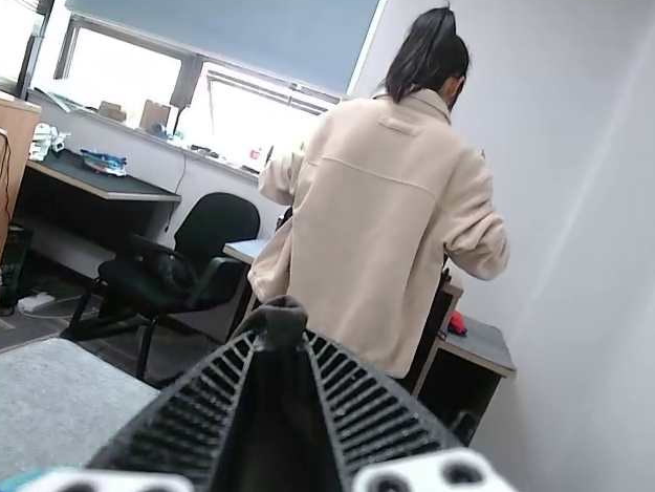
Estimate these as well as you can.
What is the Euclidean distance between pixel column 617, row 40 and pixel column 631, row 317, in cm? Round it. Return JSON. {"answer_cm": 105}
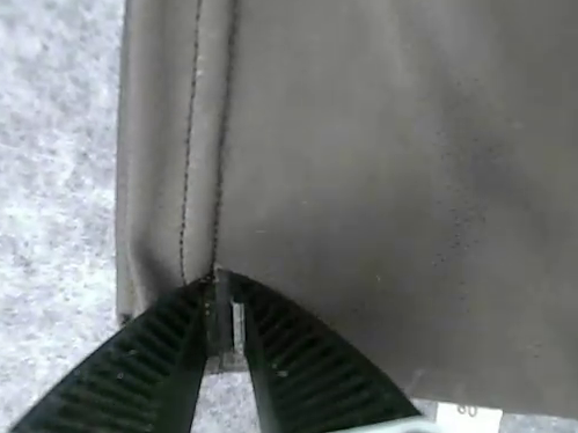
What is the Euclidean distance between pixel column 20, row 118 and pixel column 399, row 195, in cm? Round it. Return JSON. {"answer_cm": 8}
